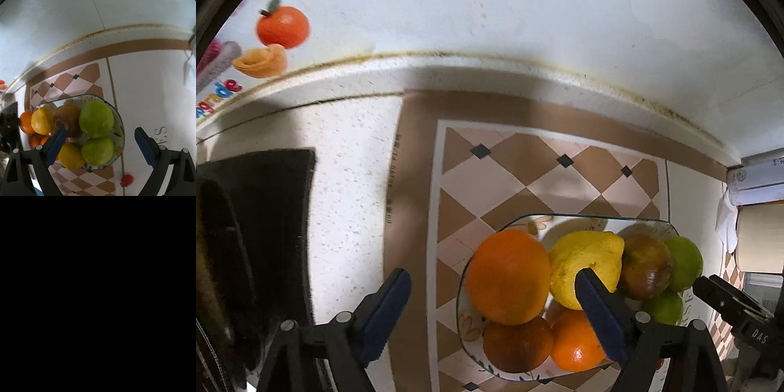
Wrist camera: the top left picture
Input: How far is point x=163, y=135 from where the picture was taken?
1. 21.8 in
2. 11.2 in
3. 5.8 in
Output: 3
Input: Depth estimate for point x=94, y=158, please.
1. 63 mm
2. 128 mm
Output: 2
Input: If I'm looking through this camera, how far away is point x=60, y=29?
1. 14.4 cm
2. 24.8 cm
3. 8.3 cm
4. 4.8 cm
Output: 1
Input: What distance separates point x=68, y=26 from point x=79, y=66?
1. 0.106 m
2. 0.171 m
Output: 1
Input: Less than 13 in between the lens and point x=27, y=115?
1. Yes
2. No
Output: 1
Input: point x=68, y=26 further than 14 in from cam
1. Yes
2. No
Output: 2
